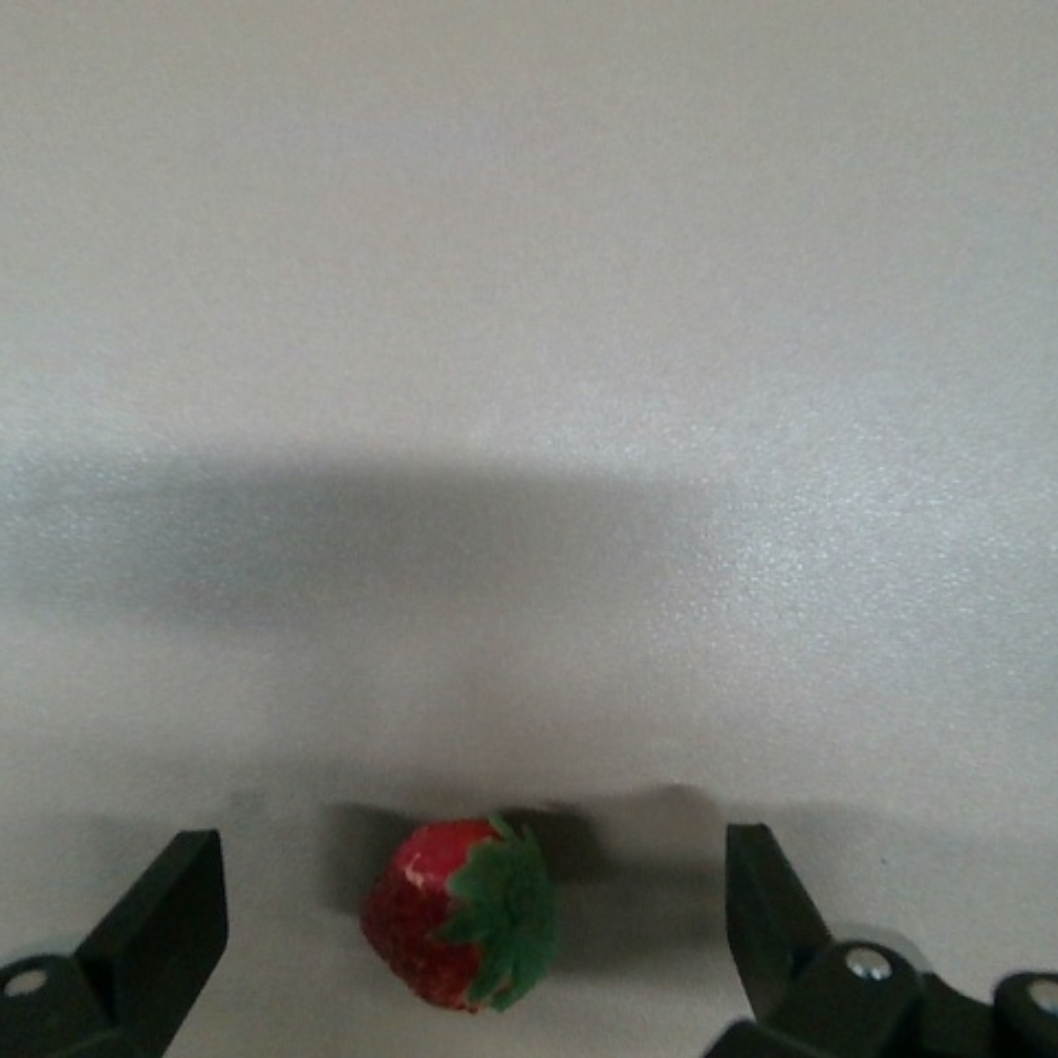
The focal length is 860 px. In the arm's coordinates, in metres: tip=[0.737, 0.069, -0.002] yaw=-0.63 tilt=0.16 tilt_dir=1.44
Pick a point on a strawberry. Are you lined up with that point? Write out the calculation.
Strawberry: at (466, 915)
Spot straight below the gripper: (476, 842)
Gap right in the picture ≈ 0.000 m
Gap up in the picture ≈ -0.005 m
Picture right, in the arm's axes = (cos(yaw), sin(yaw)) = (cos(-0.63), sin(-0.63)) = (0.808, -0.589)
Picture up, in the arm's axes = (-sin(yaw), cos(yaw)) = (0.589, 0.808)
Move = gap right × picture right + gap up × picture up = 0.000 × (0.808, -0.589) + (-0.005) × (0.589, 0.808) = (-0.003, -0.004) m
Target = tip + move = (0.737, 0.069) + (-0.003, -0.004) = (0.734, 0.065) m
Distance to move = √((-0.003)² + (-0.004)²) = 0.005 m
Lined up (within 0.02 m)? 0.005 < 0.02, so yes
